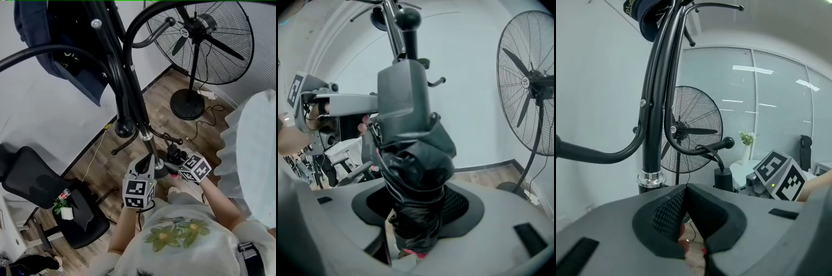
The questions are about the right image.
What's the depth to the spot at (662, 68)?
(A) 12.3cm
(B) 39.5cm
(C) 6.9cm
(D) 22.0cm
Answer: A
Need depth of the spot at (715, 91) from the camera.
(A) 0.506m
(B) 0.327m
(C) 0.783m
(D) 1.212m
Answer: D
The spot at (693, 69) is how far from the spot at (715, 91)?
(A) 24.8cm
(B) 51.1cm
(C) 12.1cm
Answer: B
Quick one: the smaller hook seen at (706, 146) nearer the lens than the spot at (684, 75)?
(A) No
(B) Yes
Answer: B
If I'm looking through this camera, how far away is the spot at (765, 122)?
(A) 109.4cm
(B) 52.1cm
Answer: A
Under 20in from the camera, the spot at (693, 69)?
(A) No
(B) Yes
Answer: A
